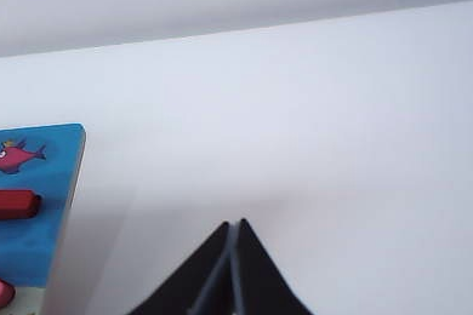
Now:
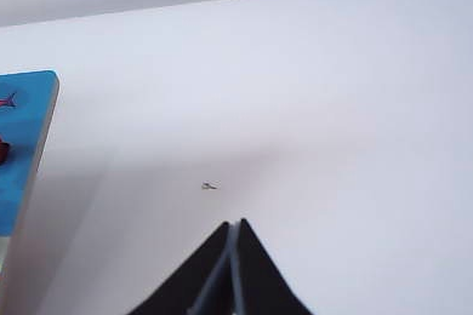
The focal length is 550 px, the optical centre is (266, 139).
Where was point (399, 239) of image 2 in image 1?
[404, 288]
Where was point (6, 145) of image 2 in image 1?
[38, 198]
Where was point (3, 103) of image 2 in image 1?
[33, 155]
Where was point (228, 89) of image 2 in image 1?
[240, 128]
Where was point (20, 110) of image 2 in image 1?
[50, 163]
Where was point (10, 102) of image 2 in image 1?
[40, 154]
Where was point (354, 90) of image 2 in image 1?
[361, 132]
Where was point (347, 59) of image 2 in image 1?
[354, 100]
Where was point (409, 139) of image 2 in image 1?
[413, 186]
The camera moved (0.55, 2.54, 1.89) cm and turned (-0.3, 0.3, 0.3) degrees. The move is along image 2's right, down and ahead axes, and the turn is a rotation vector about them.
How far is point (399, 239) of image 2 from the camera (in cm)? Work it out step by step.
Same point in image 1: (404, 288)
Lens distortion: small
With the camera's turn undone = (404, 288) rotated by (0.3, -0.3, -0.3) degrees = (402, 284)
Disparity in y = 284 − 239 = 45 px
Pixels from centre = 284 − 139 = 145 px
Depth = (focal length × move down − pixels from centre × move ahead) ÷ disparity = (550 × 2.54 − 145 × 1.89) ÷ 45 = (1397 − 274.05) ÷ 45 = 1122.95 ÷ 45 = 25.0 cm
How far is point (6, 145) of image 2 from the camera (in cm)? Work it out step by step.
Same point in image 1: (38, 198)
Lens distortion: small
With the camera's turn undone = (38, 198) rotated by (0.3, -0.3, -0.3) degrees = (35, 196)
Disparity in y = 196 − 145 = 51 px
Pixels from centre = 196 − 139 = 57 px
Depth = (focal length × move down − pixels from centre × move ahead) ÷ disparity = (550 × 2.54 − 57 × 1.89) ÷ 51 = (1397 − 107.73) ÷ 51 = 1289.27 ÷ 51 = 25.3 cm
